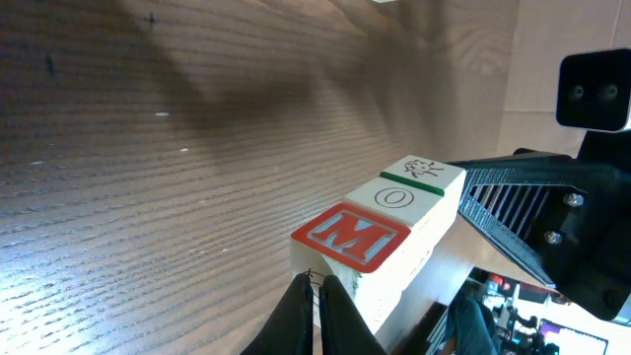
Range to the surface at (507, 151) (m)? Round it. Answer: 0.79
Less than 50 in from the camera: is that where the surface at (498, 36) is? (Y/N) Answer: Y
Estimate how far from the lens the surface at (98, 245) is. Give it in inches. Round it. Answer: 5
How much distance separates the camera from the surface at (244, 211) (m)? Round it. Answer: 0.18
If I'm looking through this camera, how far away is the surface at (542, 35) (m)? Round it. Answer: 0.71
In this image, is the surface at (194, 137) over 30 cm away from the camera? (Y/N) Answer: N
